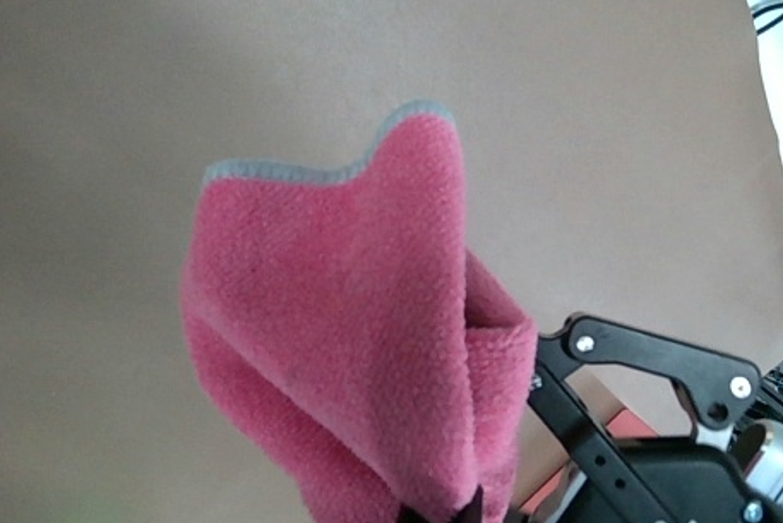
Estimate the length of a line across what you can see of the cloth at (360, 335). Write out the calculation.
Actual span ≈ 8.1 cm
Endpoints: (309, 170), (414, 509)
Span in pixels = √((414 − 309)² + (509 − 170)²) = 355 px
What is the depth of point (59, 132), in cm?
45.1
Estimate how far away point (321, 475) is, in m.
0.147
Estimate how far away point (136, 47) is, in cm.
44.8
